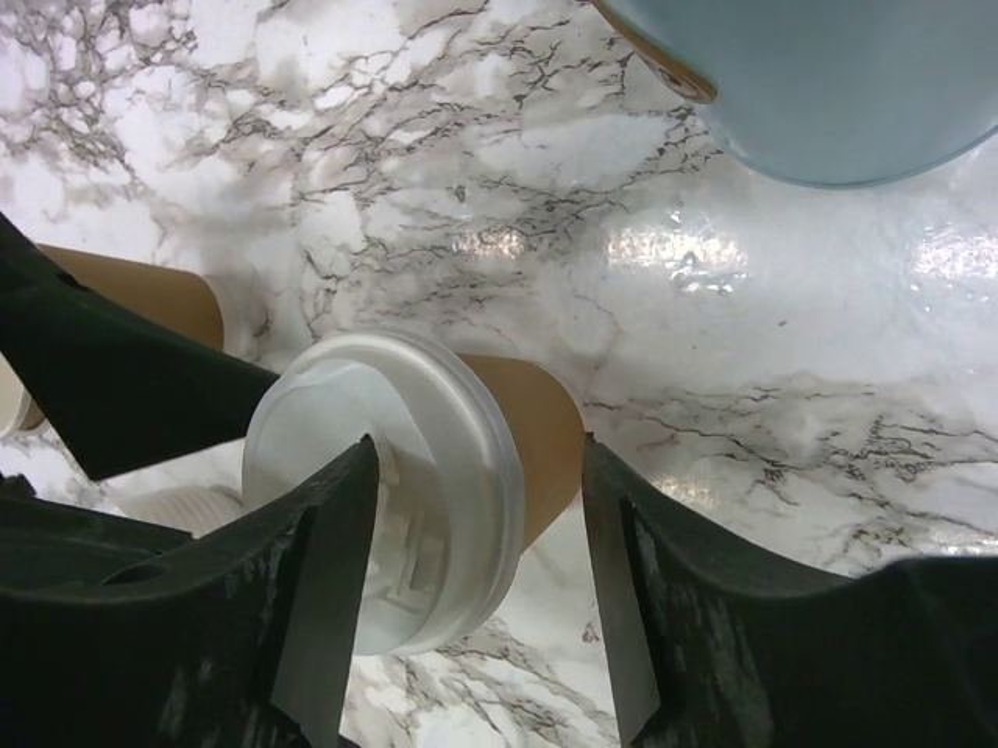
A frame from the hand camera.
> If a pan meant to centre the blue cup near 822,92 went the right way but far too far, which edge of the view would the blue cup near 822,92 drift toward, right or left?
Left.
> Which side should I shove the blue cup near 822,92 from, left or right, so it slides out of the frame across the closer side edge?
Left.
